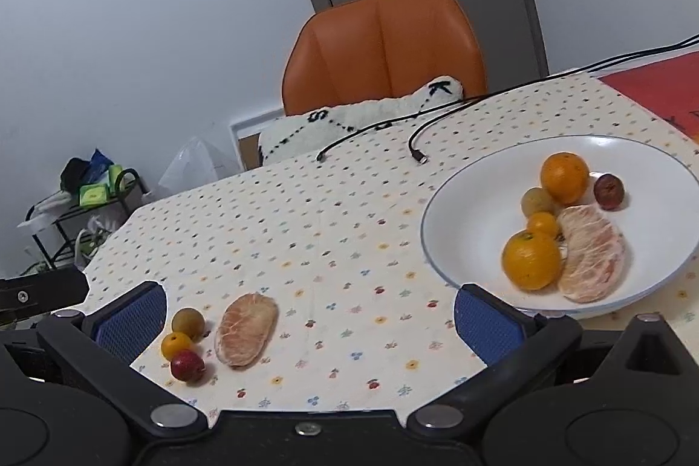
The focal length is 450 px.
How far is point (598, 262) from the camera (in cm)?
22.7
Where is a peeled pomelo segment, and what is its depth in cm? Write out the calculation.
Location: (246, 326)
Endpoints: (221, 318), (267, 340)
Span in the image = sqrt((267 - 221)^2 + (340 - 318)^2) = 51 px
Physical span ≈ 3.7 cm
Depth = focal length * physical span / span in the image = 450 * 3.7 / 51 = 32.6 cm
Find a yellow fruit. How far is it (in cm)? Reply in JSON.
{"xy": [531, 263], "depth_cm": 24.4}
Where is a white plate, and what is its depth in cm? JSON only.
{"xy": [474, 213], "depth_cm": 33.6}
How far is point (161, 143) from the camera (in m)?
1.958
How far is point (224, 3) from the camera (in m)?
1.702
